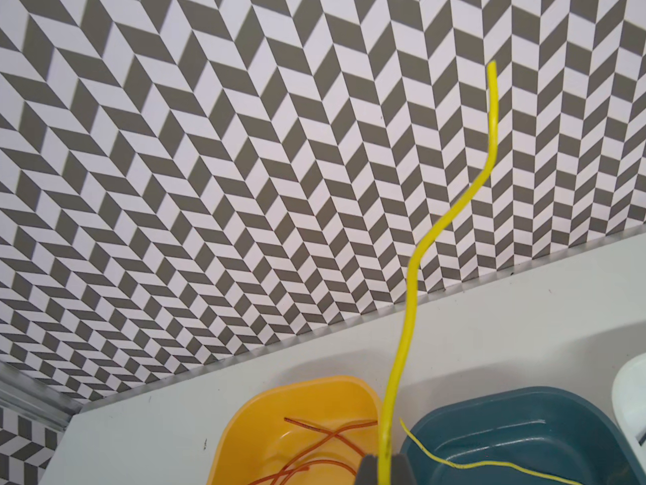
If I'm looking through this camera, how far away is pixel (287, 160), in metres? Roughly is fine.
0.36
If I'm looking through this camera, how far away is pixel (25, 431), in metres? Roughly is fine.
0.52
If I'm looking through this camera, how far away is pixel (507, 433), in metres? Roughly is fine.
0.27
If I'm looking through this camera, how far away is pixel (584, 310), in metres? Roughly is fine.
0.34
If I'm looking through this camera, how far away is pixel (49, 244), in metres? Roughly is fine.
0.41
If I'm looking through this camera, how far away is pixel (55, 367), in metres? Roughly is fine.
0.53
